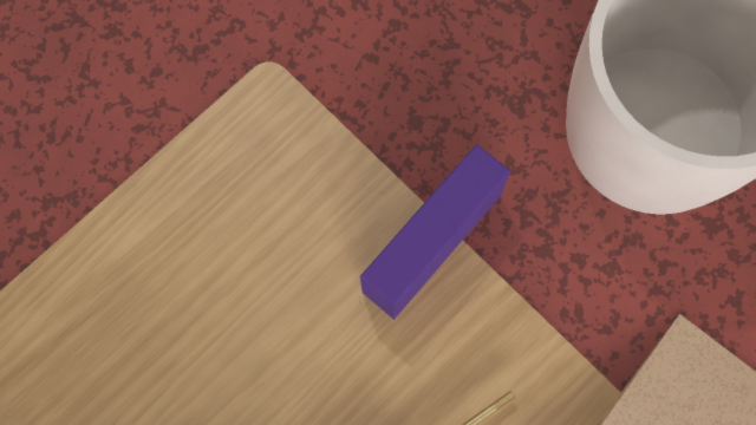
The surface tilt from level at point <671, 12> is 85 deg.
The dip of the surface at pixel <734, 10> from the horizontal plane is 87 deg.
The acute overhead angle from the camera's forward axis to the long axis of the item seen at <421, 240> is 43 deg.
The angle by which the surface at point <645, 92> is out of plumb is 90 deg.
